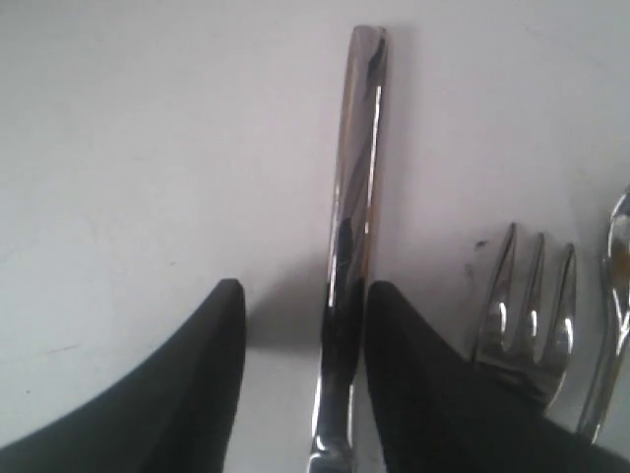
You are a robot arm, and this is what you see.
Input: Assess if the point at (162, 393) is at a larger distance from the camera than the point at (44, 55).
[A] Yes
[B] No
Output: [B]
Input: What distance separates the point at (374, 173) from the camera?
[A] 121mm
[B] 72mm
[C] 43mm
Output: [A]
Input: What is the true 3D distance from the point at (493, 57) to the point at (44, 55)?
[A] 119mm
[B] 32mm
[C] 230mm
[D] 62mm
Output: [A]
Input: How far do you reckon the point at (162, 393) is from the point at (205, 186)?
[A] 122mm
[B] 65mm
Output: [B]
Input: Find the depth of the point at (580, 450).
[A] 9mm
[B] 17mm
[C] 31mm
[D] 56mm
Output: [D]
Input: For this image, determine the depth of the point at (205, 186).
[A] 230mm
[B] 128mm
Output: [B]
